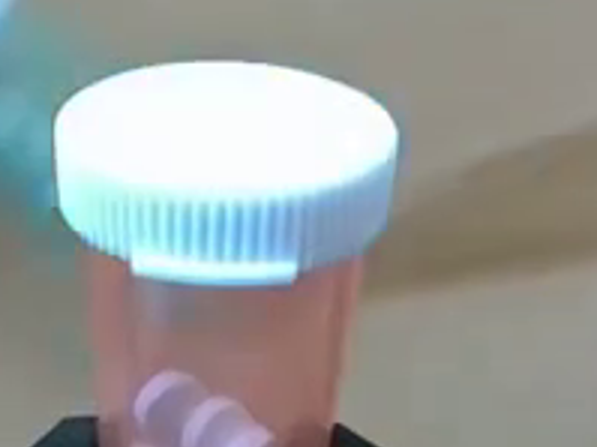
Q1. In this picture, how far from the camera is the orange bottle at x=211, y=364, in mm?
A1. 79 millimetres

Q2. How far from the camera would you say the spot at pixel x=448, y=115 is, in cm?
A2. 19.2 centimetres

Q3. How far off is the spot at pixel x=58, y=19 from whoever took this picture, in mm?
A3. 157 millimetres

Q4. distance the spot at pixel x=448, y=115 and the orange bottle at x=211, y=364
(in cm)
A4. 12.1 centimetres

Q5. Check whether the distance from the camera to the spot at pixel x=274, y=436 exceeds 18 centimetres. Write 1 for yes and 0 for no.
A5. 0

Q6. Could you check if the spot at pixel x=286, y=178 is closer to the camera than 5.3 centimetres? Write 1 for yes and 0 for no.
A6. 0

